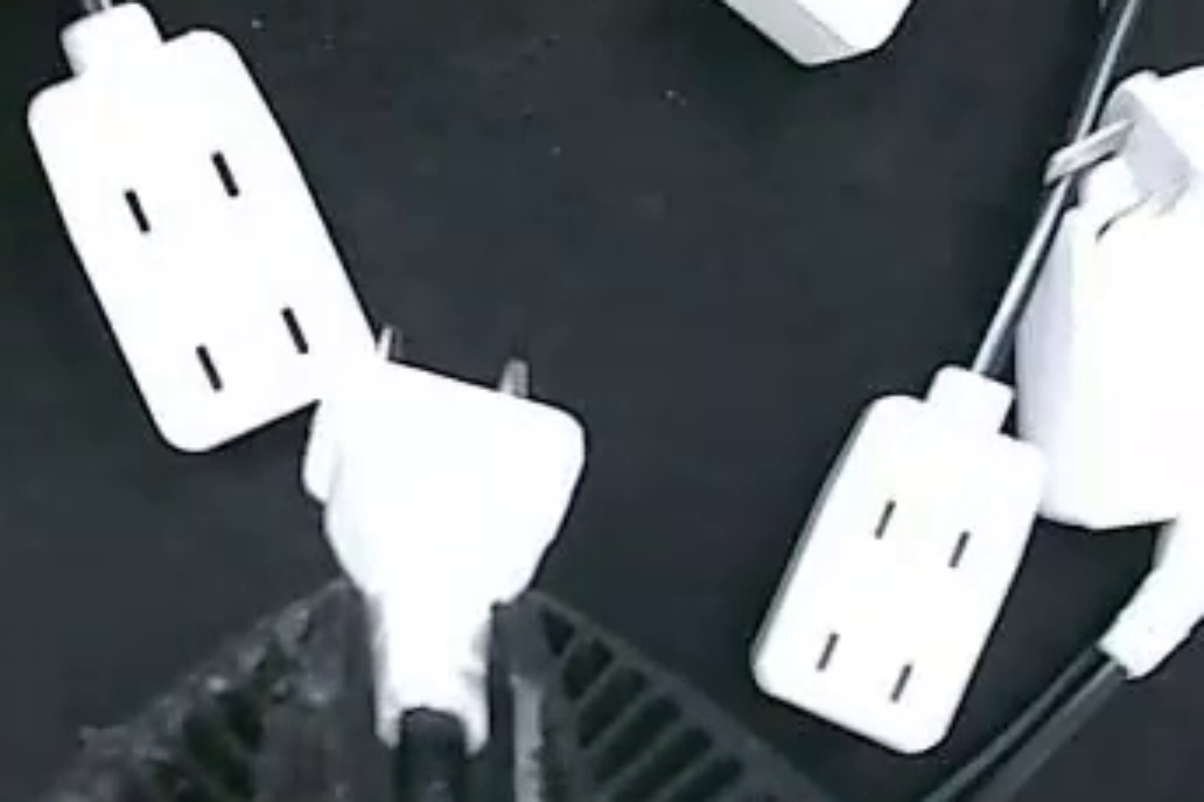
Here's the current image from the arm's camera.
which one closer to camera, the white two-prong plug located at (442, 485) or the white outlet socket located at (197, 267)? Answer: white two-prong plug
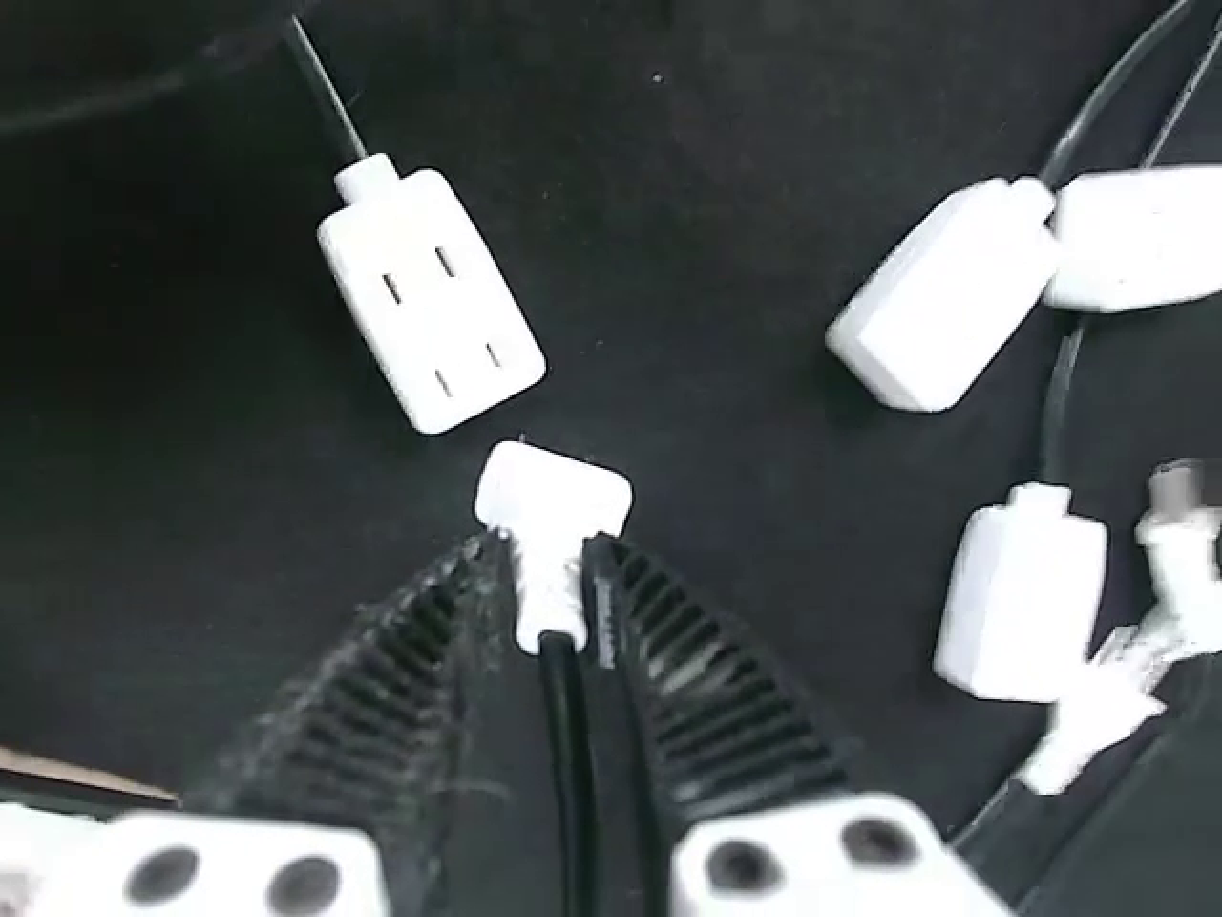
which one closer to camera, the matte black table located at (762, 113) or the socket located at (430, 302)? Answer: socket
